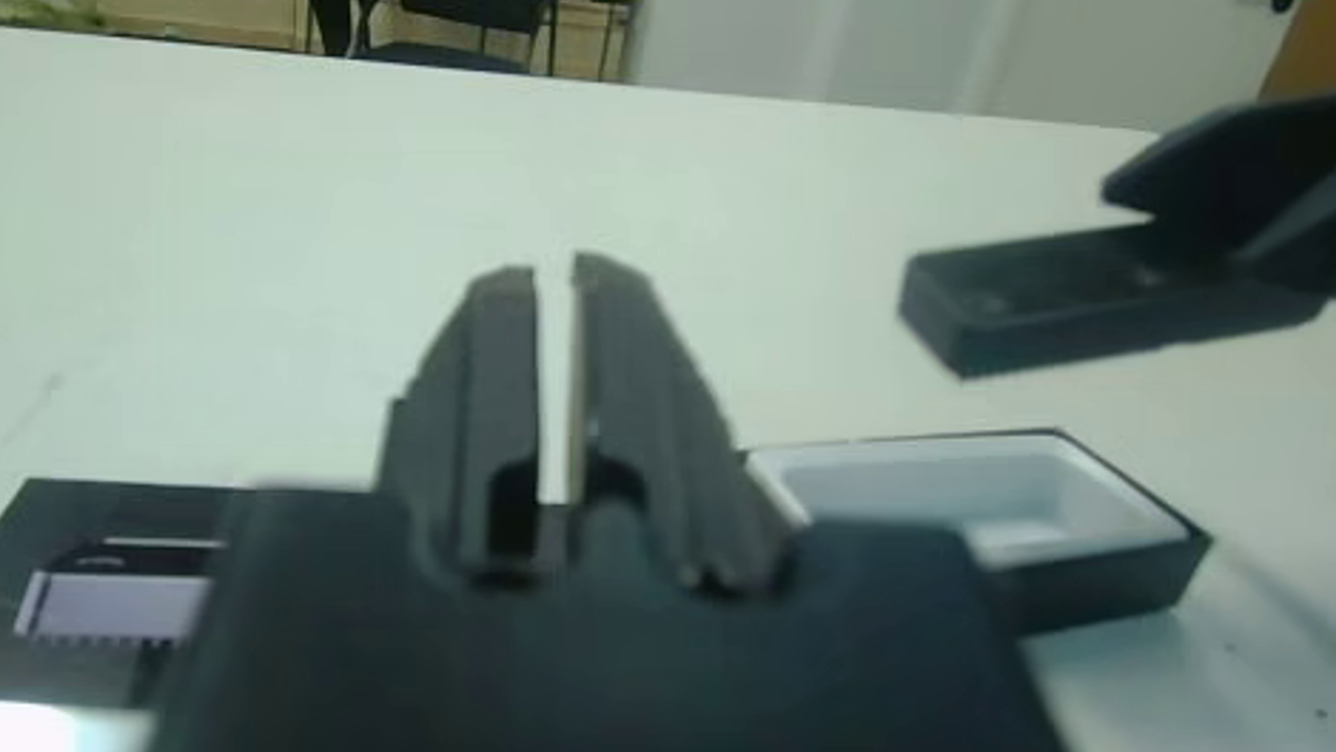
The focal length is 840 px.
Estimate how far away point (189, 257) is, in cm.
29.1
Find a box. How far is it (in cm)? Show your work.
Pixel: (1075, 545)
Edge pixels: (855, 441), (1177, 600)
Apparent size = √((1177 − 855)² + (600 − 441)²) = 359 px
Physical size ≈ 8.2 cm
Depth = focal length × physical size ÷ apparent size = 840 × 8.2 ÷ 359 = 19.2 cm
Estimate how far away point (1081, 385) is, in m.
0.306
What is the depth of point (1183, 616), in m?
0.200
